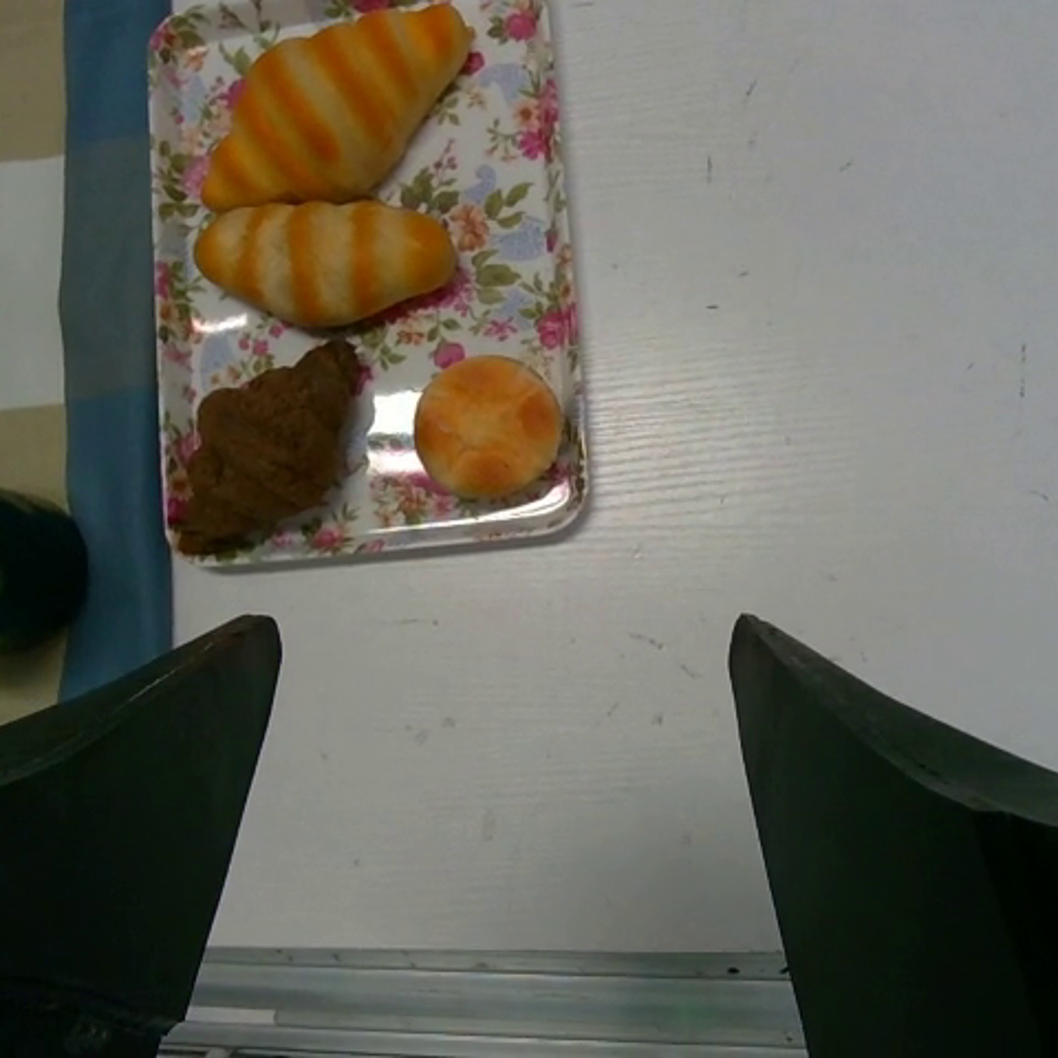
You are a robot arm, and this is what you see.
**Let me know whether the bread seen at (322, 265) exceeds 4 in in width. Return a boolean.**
False

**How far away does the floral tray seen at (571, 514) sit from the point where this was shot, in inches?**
Around 16.0 in

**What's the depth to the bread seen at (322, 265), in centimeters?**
Around 40.2 cm

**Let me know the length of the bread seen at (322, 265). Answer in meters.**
Around 0.132 m

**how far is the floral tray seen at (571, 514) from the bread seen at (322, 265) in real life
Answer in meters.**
Around 0.165 m

